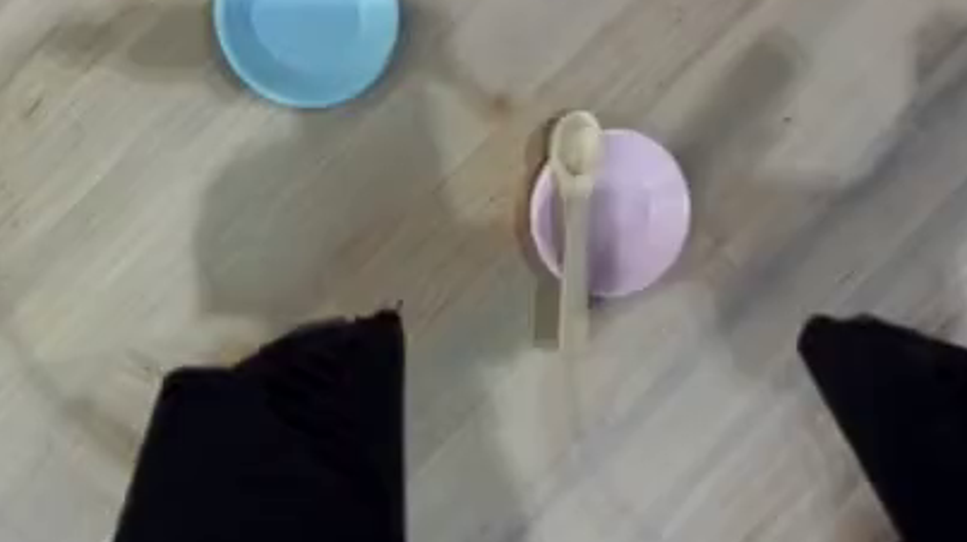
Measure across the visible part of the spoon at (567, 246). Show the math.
Actual size: about 11.3 cm
Opposite edges: (560, 346), (577, 111)
Size in the image = sqrt((577 - 560)^2 + (346 - 111)^2) = 236 px
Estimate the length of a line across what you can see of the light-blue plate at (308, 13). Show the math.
Actual size: about 7.9 cm
Opposite edges: (214, 14), (397, 14)
Size in the image = 397 - 214 = 183 px
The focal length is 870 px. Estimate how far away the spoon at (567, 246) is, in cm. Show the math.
Distance from the camera = focal length * actual size / size in the image = 870 * 11.3 / 236 = 41.7 cm
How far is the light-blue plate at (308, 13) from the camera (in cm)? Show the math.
Distance from the camera = focal length * actual size / size in the image = 870 * 7.9 / 183 = 37.6 cm
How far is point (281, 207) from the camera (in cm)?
39.7
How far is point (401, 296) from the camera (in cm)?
41.1
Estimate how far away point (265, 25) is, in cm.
38.3
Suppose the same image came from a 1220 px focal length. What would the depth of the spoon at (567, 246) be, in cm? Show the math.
Distance from the camera = focal length * actual size / size in the image = 1220 * 11.3 / 236 = 58.4 cm
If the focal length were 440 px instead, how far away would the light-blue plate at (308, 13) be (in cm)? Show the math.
Distance from the camera = focal length * actual size / size in the image = 440 * 7.9 / 183 = 19.0 cm
